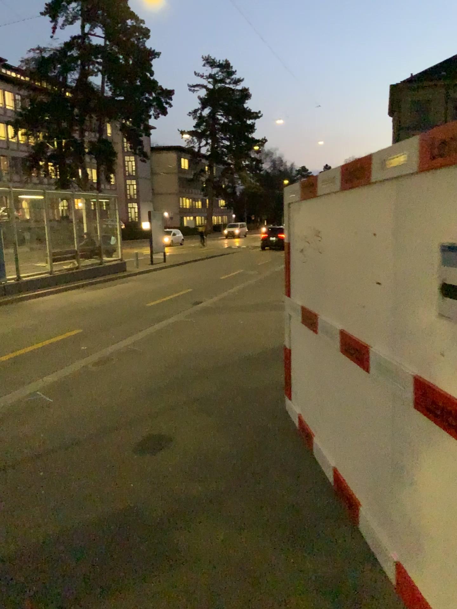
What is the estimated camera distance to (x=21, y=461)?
12.8ft

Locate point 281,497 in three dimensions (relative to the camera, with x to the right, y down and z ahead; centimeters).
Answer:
(35, 130, 331)

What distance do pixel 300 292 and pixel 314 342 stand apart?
461 millimetres

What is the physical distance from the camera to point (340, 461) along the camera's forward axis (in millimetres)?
3281

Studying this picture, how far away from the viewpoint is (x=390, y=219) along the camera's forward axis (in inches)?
93.0

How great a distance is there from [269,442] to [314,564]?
1510 mm

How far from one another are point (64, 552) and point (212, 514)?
2.89 feet

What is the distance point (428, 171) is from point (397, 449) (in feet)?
4.20

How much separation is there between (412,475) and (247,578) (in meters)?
1.01

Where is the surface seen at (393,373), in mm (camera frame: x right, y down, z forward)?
(792, 363, 2422)

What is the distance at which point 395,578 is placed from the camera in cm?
244

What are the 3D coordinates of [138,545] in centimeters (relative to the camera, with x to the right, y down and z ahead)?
(-51, 141, 288)

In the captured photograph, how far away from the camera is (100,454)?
157 inches

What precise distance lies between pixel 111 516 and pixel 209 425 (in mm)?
1460

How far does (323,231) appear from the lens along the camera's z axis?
349cm

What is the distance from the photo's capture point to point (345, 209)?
9.92 ft

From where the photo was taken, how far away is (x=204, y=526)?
3.03 metres

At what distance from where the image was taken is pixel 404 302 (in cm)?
226
